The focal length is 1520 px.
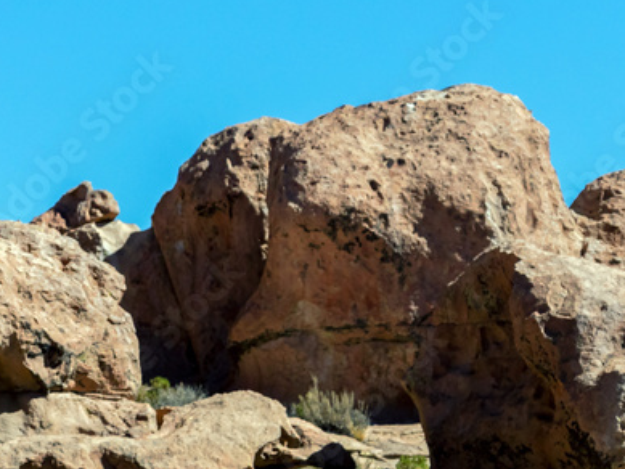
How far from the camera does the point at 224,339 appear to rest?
1026 inches

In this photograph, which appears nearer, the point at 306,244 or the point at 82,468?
the point at 82,468

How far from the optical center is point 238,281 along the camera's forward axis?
26.1 metres

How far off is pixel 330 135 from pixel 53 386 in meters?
8.68

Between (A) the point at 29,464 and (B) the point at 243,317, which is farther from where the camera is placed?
(B) the point at 243,317

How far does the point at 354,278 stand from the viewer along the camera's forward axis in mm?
24210

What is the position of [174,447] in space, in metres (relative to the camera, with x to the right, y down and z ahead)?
(-1.51, 2.32, 16.66)

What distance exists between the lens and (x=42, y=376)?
17.8m

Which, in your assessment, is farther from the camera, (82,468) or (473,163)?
(473,163)

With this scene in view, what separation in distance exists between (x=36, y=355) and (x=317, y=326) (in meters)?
7.37

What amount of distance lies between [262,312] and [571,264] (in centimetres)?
988

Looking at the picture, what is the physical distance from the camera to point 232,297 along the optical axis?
2609 cm

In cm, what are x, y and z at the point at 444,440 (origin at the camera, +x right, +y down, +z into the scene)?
(139, 219, 1641)

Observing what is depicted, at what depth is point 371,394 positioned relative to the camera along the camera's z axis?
78.7 feet

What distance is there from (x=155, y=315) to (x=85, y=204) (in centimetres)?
375

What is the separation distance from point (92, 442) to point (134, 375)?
2367 mm

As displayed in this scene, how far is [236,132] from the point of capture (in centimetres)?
2678

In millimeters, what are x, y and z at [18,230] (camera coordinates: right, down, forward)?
(-3738, -46, 19148)

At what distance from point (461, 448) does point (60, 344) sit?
4.98m

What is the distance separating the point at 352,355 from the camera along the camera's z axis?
24236mm

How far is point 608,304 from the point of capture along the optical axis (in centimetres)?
1489
